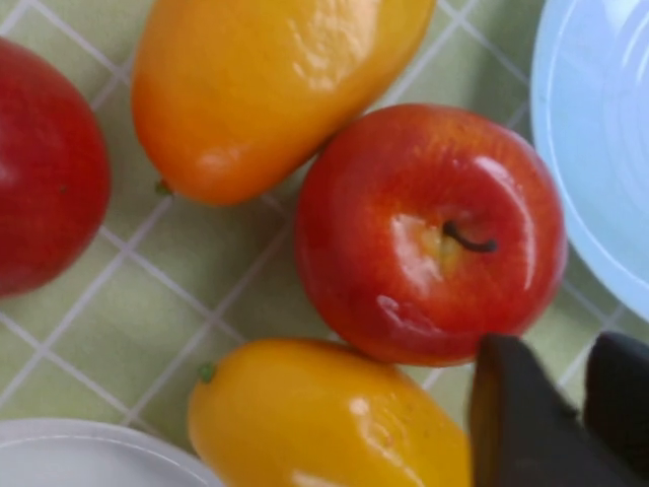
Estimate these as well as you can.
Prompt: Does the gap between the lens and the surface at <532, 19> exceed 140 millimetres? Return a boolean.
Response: True

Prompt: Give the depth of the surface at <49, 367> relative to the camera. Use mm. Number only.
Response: 233

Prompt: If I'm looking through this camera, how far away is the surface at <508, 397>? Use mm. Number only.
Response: 86

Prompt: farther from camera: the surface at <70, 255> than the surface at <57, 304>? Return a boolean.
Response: False

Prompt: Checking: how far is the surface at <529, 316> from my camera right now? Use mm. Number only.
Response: 175

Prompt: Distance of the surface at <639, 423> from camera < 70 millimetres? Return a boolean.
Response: False

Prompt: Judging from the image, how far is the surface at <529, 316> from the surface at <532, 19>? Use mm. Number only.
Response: 120

